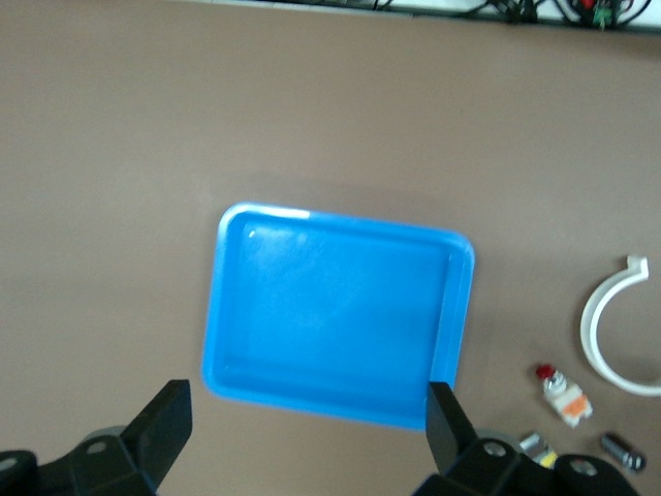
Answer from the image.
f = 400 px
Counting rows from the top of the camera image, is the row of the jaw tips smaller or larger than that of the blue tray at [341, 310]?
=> Larger.
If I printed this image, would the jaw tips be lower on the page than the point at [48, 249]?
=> Yes.
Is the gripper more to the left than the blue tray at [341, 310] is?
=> Yes.
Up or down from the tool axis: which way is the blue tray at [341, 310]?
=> down
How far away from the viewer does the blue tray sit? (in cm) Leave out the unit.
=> 55.2
